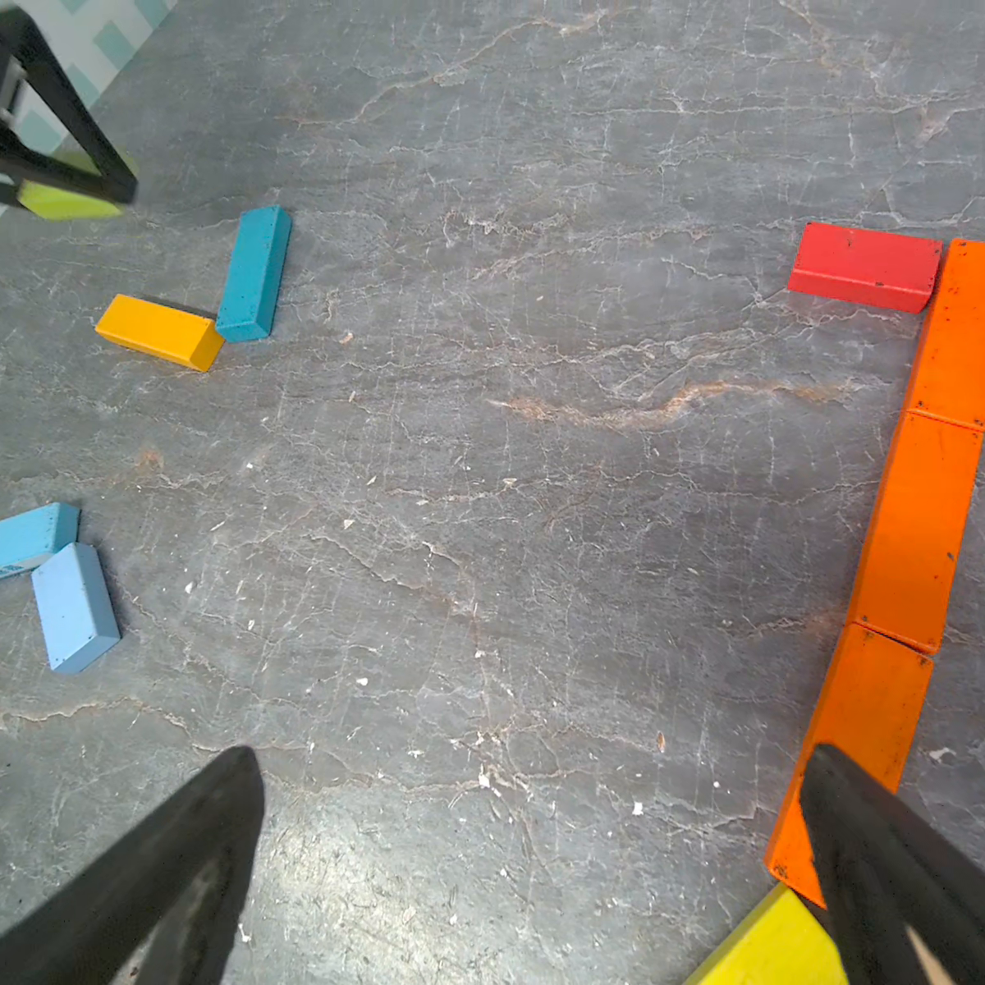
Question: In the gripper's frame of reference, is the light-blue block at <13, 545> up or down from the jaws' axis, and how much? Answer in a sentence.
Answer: The TCP, moving up or down in the gripper's frame to center on the light-blue block at <13, 545>, needs to go 8.8 centimetres down.

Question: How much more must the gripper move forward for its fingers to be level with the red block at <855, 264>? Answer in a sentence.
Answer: In the pointing direction, the distance still to close between the jaws and the red block at <855, 264> is 21.6 centimetres.

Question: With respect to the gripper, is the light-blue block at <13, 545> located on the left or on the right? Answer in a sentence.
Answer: Horizontally, the light-blue block at <13, 545> is offset from the gripper to the left.

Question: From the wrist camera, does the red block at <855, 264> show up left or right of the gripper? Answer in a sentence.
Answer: Relative to the gripper, the red block at <855, 264> is on the right.

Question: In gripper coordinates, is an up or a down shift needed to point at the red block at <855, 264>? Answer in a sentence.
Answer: To aim directly at the red block at <855, 264>, the end effector must shift, in its own frame, up.

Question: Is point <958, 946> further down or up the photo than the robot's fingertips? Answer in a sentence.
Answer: Point <958, 946> is further down in the photo.

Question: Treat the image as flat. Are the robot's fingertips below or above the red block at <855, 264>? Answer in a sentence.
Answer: In the image, the robot's fingertips are below the red block at <855, 264>.

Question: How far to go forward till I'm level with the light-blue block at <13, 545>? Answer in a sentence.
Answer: To be level with the light-blue block at <13, 545>, the gripper must still advance 20.5 centimetres.

